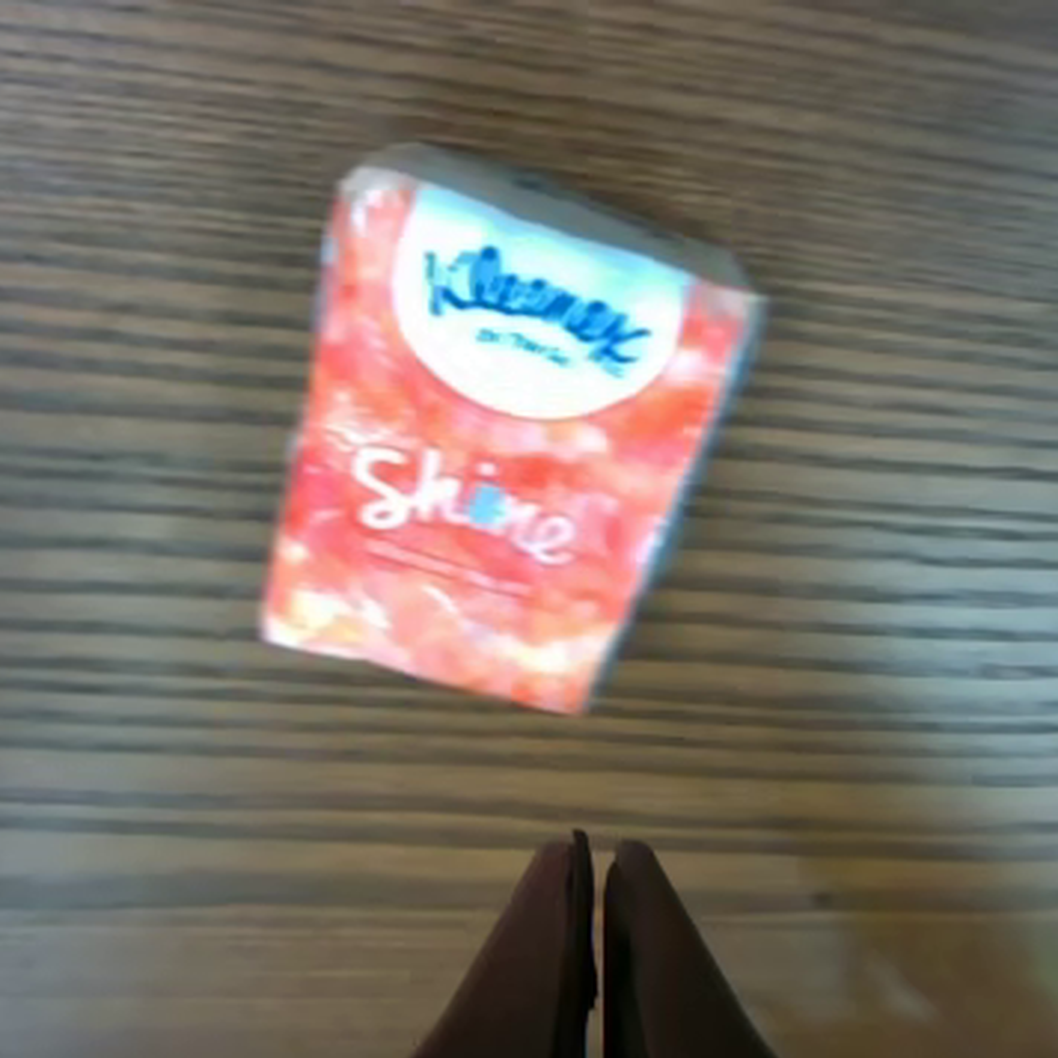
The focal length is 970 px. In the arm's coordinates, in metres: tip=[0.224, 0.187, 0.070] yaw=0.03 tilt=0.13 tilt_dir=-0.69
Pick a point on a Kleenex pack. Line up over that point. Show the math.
Kleenex pack: pixel (506, 447)
Where the gripper would land: (561, 583)
Error right in the image ≈ -0.007 m
Error up in the image ≈ 0.022 m
Image right, in the arm's axes = (cos(yaw), sin(yaw)) = (cos(0.03), sin(0.03)) = (1.000, 0.030)
Image up, in the arm's axes = (-sin(yaw), cos(yaw)) = (-0.030, 1.000)
Move = error right × image right + error up × image up = -0.007 × (1.000, 0.030) + 0.022 × (-0.030, 1.000) = (-0.008, 0.022) m
Target = tip + move = (0.224, 0.187) + (-0.008, 0.022) = (0.216, 0.209) m
Length of the move = √((-0.008)² + 0.022²) = 0.023 m
Already lined up (within 0.02 m)? 0.023 ≥ 0.02, so no
